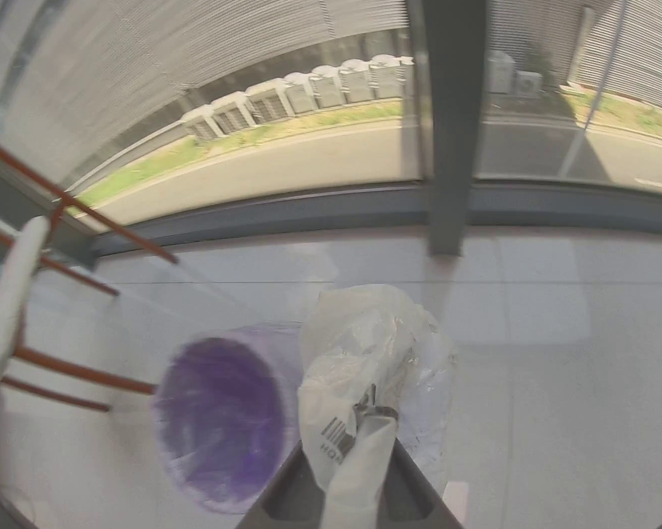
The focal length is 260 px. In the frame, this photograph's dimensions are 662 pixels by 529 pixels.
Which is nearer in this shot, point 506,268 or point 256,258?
point 506,268

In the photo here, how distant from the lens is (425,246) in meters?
0.548

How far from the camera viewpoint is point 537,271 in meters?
0.444

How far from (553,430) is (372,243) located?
1.749 feet

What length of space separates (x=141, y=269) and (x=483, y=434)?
110.1 cm

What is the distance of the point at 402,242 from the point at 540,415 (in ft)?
1.474

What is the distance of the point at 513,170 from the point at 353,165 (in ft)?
1.151

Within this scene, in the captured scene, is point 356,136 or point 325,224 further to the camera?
point 325,224

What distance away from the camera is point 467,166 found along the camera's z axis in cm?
28.5

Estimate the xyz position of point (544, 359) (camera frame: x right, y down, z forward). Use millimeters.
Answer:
(399, 170, 371)

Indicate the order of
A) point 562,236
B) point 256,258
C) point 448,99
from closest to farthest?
point 448,99, point 562,236, point 256,258

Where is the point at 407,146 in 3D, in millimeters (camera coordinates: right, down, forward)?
(148, -238, 483)

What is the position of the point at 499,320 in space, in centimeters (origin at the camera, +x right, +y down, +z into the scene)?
(32.4, 10.4, 43.2)

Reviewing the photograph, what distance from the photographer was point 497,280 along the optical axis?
466 mm

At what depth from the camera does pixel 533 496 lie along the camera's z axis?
0.262 m

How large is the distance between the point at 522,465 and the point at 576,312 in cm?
31.5

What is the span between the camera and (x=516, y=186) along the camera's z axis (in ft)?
1.593

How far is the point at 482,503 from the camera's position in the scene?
292mm

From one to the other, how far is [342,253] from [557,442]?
59.0cm

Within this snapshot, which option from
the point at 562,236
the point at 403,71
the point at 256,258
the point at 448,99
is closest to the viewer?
the point at 448,99

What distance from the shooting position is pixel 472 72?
0.187 metres

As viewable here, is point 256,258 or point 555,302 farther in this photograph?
point 256,258

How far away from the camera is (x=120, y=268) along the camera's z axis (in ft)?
2.899
